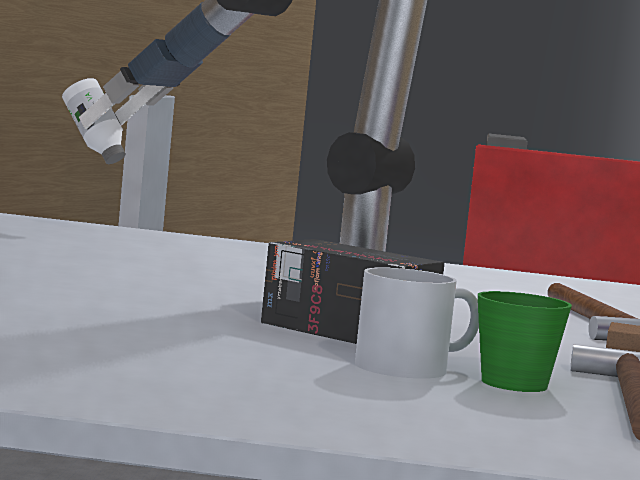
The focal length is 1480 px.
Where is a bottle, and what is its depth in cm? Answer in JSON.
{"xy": [102, 128], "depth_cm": 200.9}
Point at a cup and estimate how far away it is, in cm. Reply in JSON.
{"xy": [519, 338], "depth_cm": 132.8}
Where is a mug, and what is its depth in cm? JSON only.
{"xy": [410, 322], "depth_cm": 134.5}
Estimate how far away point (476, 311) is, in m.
1.413
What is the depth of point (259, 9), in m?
1.881
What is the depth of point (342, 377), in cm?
132.4
